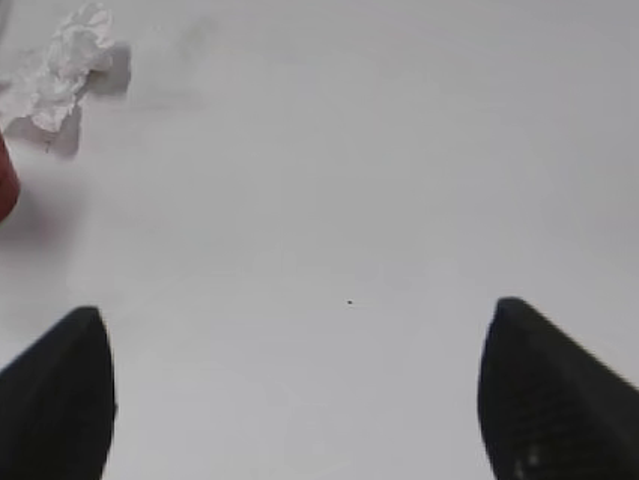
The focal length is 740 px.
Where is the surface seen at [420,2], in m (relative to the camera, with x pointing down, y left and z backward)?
(-0.170, -0.072, -0.524)

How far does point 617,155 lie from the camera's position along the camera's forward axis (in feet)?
1.473

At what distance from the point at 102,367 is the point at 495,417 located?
2.42 inches

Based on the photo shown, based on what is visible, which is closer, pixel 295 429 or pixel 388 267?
pixel 295 429

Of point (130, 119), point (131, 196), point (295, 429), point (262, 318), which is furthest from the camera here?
point (130, 119)

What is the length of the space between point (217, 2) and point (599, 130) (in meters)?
0.266

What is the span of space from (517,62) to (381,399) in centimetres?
26.7

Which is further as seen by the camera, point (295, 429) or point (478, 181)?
point (478, 181)

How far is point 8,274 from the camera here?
363mm

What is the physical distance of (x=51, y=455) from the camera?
0.095 m

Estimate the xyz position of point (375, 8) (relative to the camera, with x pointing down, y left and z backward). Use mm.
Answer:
(-163, -39, -515)

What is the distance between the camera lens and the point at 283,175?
0.417 meters

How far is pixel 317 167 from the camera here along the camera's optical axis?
16.63 inches

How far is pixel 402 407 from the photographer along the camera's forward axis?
0.340 metres

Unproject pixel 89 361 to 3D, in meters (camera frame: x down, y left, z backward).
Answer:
(0.018, 0.033, -0.107)

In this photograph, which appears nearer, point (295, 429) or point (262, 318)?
point (295, 429)

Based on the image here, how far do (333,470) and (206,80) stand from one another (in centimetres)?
25.2

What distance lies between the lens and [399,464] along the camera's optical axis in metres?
0.325

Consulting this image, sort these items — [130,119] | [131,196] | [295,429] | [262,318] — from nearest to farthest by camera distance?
[295,429], [262,318], [131,196], [130,119]

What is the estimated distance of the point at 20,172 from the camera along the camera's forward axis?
402 millimetres

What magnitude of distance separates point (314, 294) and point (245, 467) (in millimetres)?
92

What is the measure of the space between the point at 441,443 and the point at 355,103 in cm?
21.7

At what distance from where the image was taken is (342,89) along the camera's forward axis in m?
0.463
